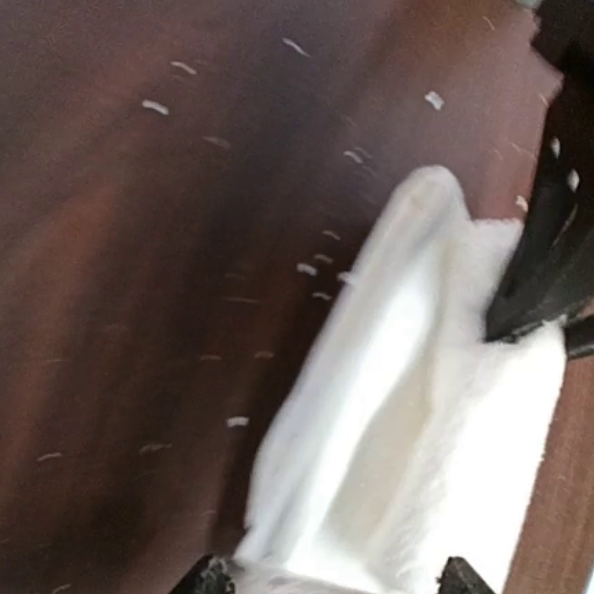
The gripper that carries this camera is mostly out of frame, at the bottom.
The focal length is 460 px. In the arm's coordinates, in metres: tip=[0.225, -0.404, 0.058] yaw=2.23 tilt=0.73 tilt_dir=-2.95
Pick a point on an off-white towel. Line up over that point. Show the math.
Off-white towel: pixel (400, 455)
Where the gripper would land: (291, 553)
Error right in the picture ≈ 0.032 m
Error up in the picture ≈ 0.028 m
Picture right, in the arm's axes = (cos(yaw), sin(yaw)) = (cos(2.23), sin(2.23)) = (-0.612, 0.790)
Picture up, in the arm's axes = (-sin(yaw), cos(yaw)) = (-0.790, -0.612)
Move = error right · picture right + error up · picture up = 0.032 · (-0.612, 0.790) + 0.028 · (-0.790, -0.612) = (-0.042, 0.008) m
Goal = tip + move = (0.225, -0.404) + (-0.042, 0.008) = (0.183, -0.396) m
Distance to move = √((-0.042)² + 0.008²) = 0.043 m
Already lined up (within 0.02 m)? 0.043 ≥ 0.02, so no
